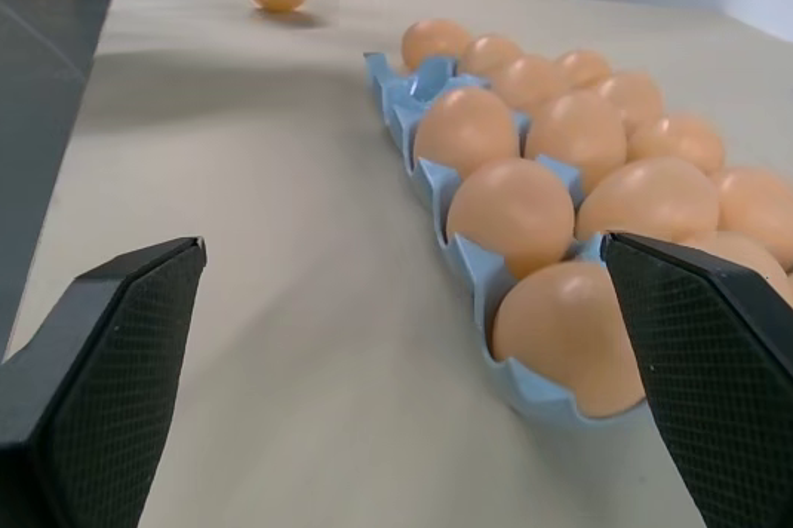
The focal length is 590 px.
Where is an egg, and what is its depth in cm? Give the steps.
Pixel: (513, 208)
Edges: (464, 181), (569, 245)
Size in pixels = √((569 - 464)² + (245 - 181)²) = 123 px
Actual size ≈ 3.8 cm
Depth = focal length · actual size / size in pixels = 590 · 3.8 / 123 = 18.2 cm
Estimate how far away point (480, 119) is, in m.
0.219
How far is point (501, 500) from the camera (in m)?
0.142
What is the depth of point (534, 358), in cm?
14.3
